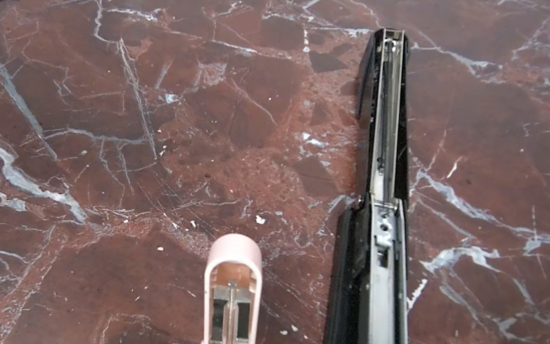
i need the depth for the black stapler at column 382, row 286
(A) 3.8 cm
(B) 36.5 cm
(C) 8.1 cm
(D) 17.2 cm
(D)
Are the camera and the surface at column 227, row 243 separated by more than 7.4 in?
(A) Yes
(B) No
(B)
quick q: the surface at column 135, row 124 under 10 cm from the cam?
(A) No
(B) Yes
(A)
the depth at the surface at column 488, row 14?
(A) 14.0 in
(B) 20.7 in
(A)
